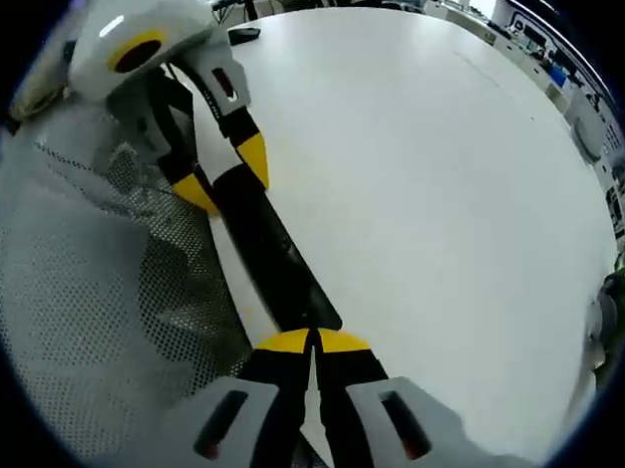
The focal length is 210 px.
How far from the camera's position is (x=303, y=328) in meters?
0.124

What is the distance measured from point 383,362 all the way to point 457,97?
34.7 centimetres

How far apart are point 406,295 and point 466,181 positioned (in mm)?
130

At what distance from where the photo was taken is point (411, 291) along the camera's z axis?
141 mm

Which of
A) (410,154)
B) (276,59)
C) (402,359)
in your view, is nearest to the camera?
(402,359)

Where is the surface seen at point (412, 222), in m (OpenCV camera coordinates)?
(0.081, -0.009, 0.156)

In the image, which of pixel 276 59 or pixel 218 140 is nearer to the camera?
pixel 218 140

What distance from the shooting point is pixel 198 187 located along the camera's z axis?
13.5 centimetres

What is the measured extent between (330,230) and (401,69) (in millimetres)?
286

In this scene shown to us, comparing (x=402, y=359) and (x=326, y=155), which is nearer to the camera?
(x=402, y=359)

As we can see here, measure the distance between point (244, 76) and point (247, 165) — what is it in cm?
6.6

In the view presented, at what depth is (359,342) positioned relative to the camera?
0.085 m

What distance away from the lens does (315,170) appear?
177mm

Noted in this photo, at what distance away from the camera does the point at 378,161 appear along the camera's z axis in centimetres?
17.5

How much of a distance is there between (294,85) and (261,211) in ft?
0.617

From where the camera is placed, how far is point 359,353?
0.248 ft

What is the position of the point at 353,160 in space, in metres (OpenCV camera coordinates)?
(0.036, -0.065, 0.177)

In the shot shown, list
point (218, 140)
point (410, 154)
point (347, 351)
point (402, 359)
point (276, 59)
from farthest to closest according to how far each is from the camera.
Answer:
point (276, 59) > point (218, 140) > point (410, 154) > point (402, 359) > point (347, 351)

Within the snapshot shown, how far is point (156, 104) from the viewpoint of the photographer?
0.088 metres

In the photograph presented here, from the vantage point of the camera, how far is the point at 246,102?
11.3 centimetres

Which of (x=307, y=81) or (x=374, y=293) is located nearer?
(x=374, y=293)

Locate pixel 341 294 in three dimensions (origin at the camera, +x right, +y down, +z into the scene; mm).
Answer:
(21, 43, 146)

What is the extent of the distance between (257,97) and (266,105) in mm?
27
